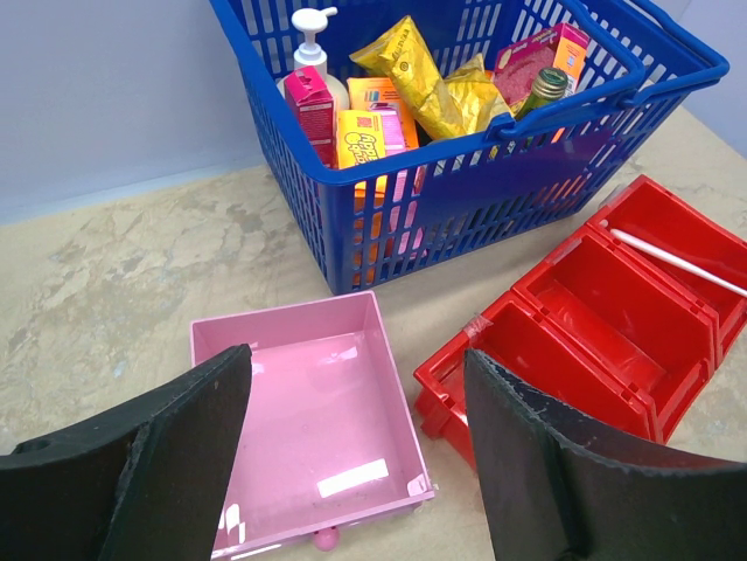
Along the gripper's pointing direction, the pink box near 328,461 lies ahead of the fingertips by 0.060 meters.
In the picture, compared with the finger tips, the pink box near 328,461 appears lower.
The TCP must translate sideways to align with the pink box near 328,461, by 0.034 meters to the left.
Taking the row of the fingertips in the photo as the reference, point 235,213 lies above it.
